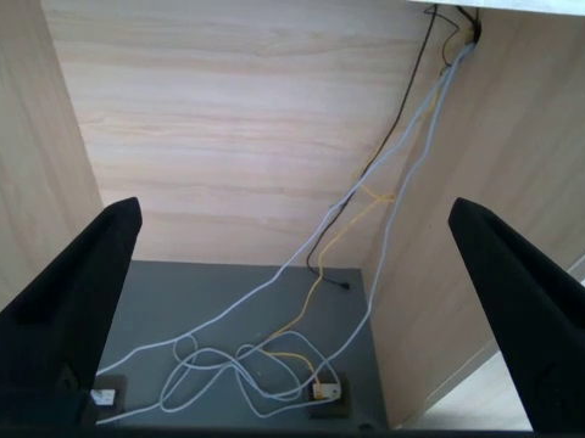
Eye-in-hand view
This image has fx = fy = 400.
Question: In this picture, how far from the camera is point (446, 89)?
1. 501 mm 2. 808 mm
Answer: 2

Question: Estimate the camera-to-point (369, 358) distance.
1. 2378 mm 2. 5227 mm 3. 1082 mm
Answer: 3

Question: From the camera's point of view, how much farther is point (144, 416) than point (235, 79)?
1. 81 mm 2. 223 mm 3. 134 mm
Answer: 3

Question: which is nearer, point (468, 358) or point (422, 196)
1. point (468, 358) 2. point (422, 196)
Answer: 1

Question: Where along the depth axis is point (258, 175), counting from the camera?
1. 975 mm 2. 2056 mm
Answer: 1

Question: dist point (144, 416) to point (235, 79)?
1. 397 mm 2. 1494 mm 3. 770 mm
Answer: 3

